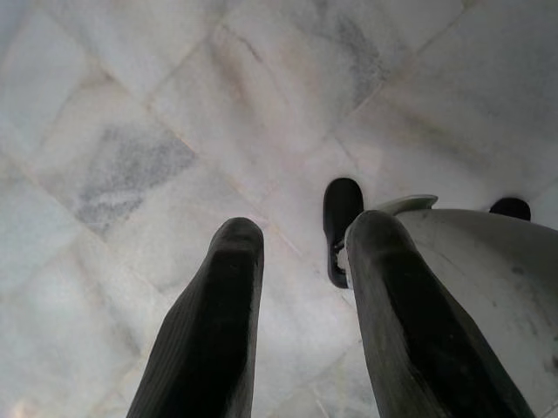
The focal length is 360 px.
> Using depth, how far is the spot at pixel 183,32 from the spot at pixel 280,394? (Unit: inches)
About 27.2 inches
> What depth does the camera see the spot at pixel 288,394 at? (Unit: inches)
About 26.4 inches
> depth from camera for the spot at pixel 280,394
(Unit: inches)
About 26.4 inches
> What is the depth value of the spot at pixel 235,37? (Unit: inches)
About 24.7 inches
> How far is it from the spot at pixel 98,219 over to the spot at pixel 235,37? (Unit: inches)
About 16.6 inches
